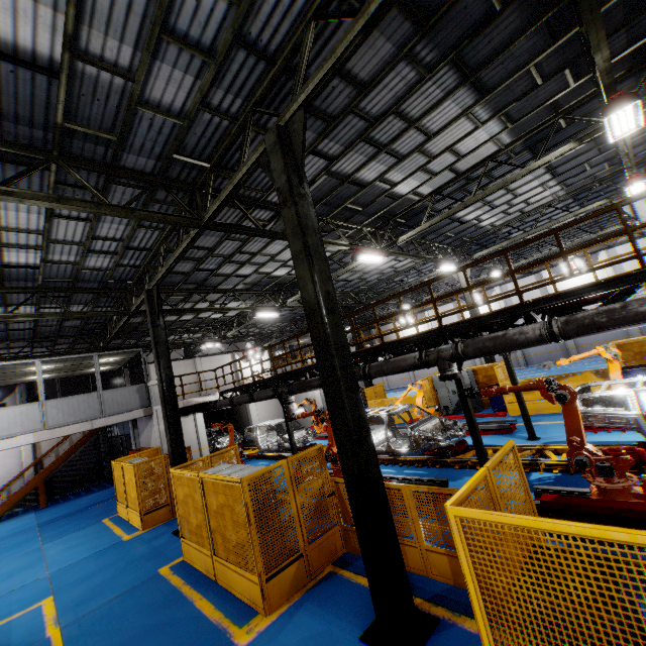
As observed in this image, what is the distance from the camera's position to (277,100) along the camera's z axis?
6449 mm

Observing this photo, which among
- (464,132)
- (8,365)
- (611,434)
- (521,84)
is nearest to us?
(521,84)

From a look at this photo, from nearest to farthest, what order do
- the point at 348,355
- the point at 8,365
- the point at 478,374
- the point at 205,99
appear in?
the point at 348,355, the point at 205,99, the point at 8,365, the point at 478,374

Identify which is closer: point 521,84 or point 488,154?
point 521,84

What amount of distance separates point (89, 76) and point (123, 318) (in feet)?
36.4

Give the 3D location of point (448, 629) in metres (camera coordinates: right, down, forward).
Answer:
(1.70, 4.15, 4.38)

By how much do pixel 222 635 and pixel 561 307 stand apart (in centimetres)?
953

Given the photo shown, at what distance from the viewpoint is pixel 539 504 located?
6.16m

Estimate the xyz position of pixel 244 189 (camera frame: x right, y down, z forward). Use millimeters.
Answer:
(-2149, -3675, 8875)

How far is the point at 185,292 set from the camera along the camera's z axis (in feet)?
50.3

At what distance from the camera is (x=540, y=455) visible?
935 centimetres

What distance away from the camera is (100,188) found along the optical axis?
7652 mm

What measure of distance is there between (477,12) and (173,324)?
20392 millimetres

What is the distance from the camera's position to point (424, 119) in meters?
7.98

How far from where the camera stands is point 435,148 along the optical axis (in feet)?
30.4

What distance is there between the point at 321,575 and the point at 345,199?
1015 cm

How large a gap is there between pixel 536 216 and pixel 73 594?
23334mm

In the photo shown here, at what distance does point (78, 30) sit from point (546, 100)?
10.1 metres

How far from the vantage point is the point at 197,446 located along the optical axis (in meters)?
20.4

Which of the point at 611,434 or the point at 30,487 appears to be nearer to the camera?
the point at 611,434

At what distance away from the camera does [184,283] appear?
1446 cm

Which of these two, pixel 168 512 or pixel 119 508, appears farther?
pixel 119 508

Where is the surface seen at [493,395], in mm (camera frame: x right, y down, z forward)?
(3655, 1551, 6941)
